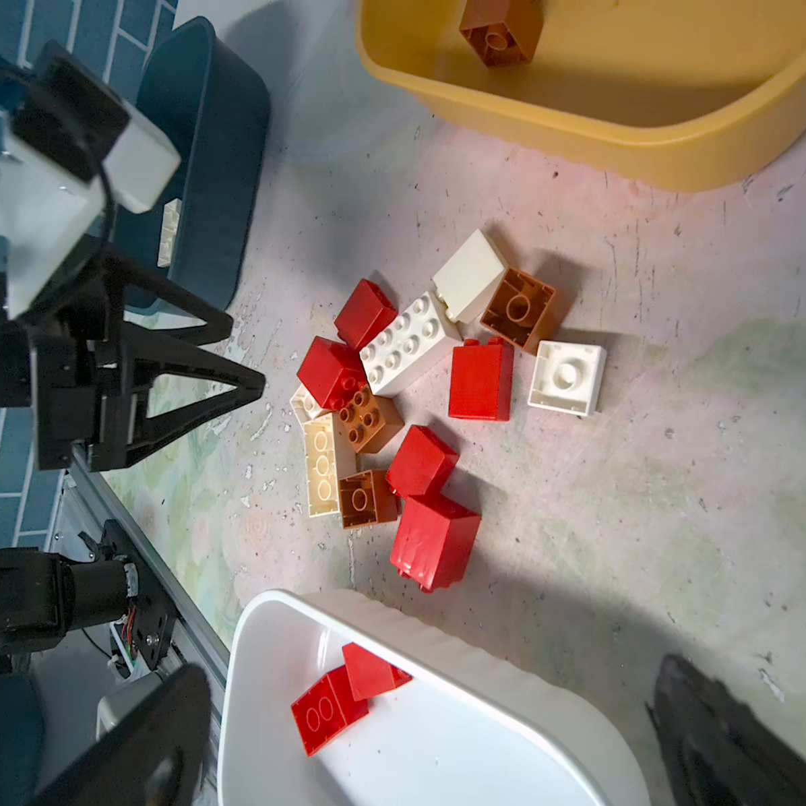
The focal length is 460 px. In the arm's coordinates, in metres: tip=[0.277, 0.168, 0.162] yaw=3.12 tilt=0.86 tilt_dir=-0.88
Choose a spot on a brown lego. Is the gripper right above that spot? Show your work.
Brown lego: at (505, 46)
Spot straight below the gripper: (614, 573)
Offset right in the picture ~ -0.038 m
Offset up in the picture ~ 0.267 m
Picture right, in the arm's axes = (cos(yaw), sin(yaw)) = (cos(3.12), sin(3.12)) = (-1.000, 0.022)
Picture up, in the arm's axes = (-sin(yaw), cos(yaw)) = (-0.022, -1.000)
Move = offset right * picture right + offset up * picture up = -0.038 * (-1.000, 0.022) + 0.267 * (-0.022, -1.000) = (0.032, -0.268) m
New position = tip + move = (0.277, 0.168) + (0.032, -0.268) = (0.309, -0.100) m
Length of the move = sqrt(0.032**2 + (-0.268)**2) = 0.270 m
Lined up (within 0.02 m)? 0.270 >= 0.02, so no
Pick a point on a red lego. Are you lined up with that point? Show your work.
Red lego: at (482, 363)
Spot straight below the gripper: (614, 573)
Offset right in the picture ~ -0.059 m
Offset up in the picture ~ 0.101 m
Picture right, in the arm's axes = (cos(yaw), sin(yaw)) = (cos(3.12), sin(3.12)) = (-1.000, 0.022)
Picture up, in the arm's axes = (-sin(yaw), cos(yaw)) = (-0.022, -1.000)
Move = offset right * picture right + offset up * picture up = -0.059 * (-1.000, 0.022) + 0.101 * (-0.022, -1.000) = (0.057, -0.102) m
New position = tip + move = (0.277, 0.168) + (0.057, -0.102) = (0.334, 0.066) m
Length of the move = sqrt(0.057**2 + (-0.102)**2) = 0.117 m
Lined up (within 0.02 m)? 0.117 >= 0.02, so no
